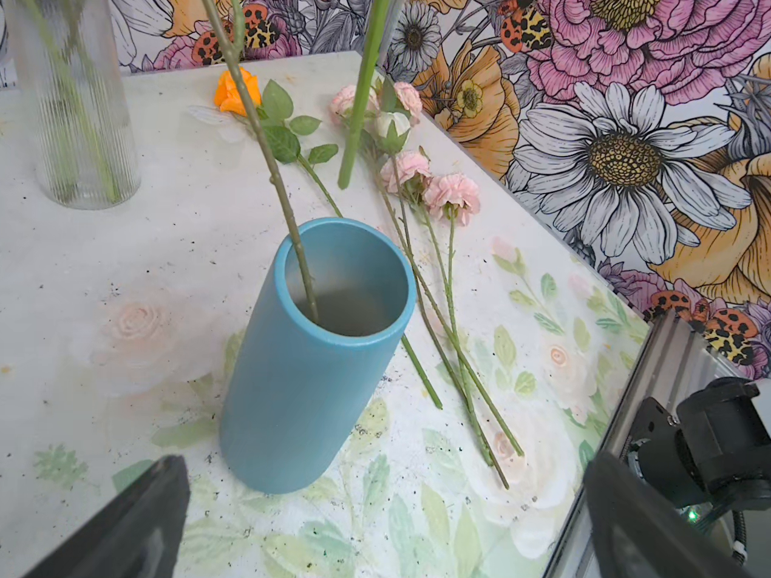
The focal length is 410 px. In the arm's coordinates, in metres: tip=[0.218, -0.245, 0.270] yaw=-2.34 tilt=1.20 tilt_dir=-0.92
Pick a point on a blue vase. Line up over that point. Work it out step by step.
Blue vase: pixel (308, 373)
Where the gripper would land: (254, 576)
Gap right in the picture ≈ -0.010 m (measured parallel to the ground, though from here the point appears right of the landing spot)
Gap up in the picture ≈ 0.058 m
Picture right, in the arm's axes = (cos(yaw), sin(yaw)) = (cos(-2.34), sin(-2.34)) = (-0.696, -0.718)
Picture up, in the arm's axes = (-sin(yaw), cos(yaw)) = (0.718, -0.696)
Move = gap right × picture right + gap up × picture up = -0.010 × (-0.696, -0.718) + 0.058 × (0.718, -0.696) = (0.049, -0.033) m
Goal = tip + move = (0.218, -0.245) + (0.049, -0.033) = (0.267, -0.278) m
Length of the move = √(0.049² + (-0.033)²) = 0.059 m
Lined up to begin with (within 0.02 m)? 0.059 ≥ 0.02, so no
